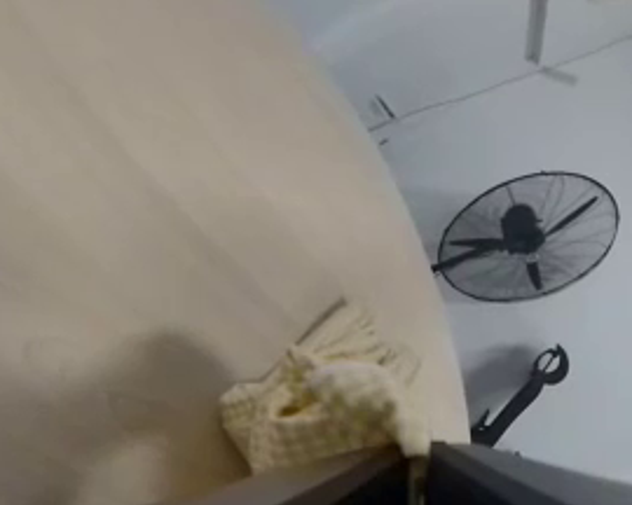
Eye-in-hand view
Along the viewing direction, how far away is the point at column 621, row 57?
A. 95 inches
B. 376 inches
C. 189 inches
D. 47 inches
D. 47 inches
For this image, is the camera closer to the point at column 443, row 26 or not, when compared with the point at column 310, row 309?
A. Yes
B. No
B. No
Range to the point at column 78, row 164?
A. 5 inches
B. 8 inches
B. 8 inches
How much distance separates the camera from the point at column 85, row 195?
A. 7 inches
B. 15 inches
A. 7 inches
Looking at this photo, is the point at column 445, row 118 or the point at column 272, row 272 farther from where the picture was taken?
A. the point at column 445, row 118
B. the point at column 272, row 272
A. the point at column 445, row 118
